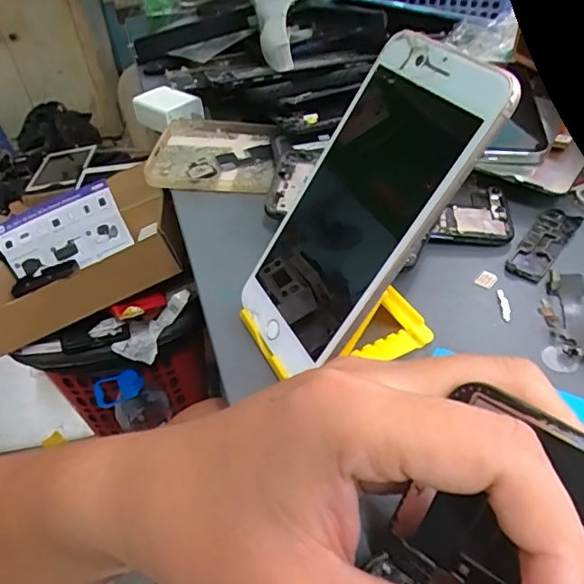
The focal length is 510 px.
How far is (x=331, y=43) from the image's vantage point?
0.524 meters

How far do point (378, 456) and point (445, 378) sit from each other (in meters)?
0.037

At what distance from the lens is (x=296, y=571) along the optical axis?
5.41 inches

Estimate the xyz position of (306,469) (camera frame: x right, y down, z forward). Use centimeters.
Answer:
(0.4, 4.8, 13.7)

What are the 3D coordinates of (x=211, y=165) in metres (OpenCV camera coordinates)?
(-0.062, -0.096, 0.389)

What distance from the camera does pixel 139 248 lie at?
0.698m

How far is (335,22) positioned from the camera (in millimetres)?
506

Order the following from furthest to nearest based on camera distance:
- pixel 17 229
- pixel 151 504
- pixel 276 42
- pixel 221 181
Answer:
pixel 17 229
pixel 276 42
pixel 221 181
pixel 151 504

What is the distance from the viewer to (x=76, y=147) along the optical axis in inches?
64.10

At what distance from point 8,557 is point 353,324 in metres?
0.178

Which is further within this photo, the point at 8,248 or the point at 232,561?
the point at 8,248

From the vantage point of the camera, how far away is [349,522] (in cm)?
14.5

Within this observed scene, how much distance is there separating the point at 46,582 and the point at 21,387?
1060 mm

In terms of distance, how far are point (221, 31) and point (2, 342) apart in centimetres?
50.9

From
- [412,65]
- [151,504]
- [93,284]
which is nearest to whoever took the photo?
[151,504]

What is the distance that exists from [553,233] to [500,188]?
50 millimetres

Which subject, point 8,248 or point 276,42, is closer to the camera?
point 276,42

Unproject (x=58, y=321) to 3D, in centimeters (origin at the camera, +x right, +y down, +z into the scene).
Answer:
(-32.6, 4.1, 71.0)

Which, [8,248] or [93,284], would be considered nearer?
[93,284]

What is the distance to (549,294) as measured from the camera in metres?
0.283

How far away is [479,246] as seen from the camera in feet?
1.020

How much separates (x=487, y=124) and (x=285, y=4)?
0.361 m

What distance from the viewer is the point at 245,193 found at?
0.379 m
